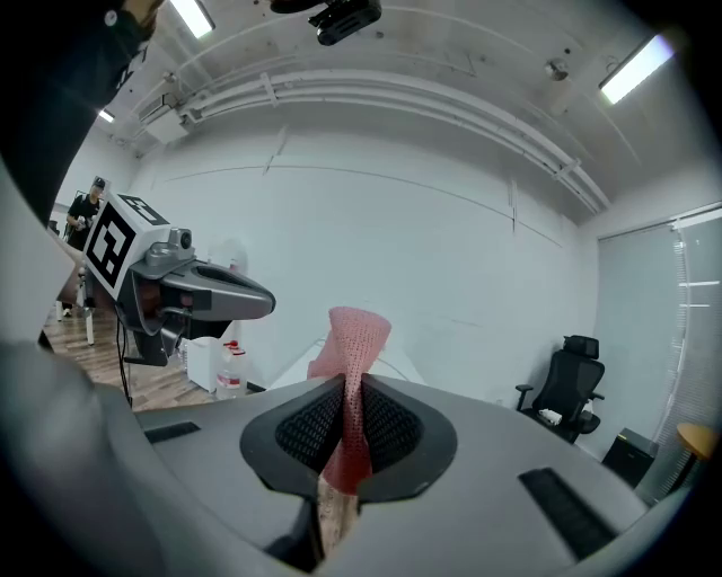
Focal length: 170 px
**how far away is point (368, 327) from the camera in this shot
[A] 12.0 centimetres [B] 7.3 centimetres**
[A]

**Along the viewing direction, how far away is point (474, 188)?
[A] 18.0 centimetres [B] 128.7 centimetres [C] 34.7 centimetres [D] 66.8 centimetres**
[B]

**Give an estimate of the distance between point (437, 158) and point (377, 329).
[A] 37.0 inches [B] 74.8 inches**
[B]

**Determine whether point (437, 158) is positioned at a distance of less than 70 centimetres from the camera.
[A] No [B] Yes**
[A]

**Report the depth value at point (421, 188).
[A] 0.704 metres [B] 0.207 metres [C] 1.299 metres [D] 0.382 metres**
[C]

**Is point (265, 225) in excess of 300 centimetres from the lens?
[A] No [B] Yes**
[A]

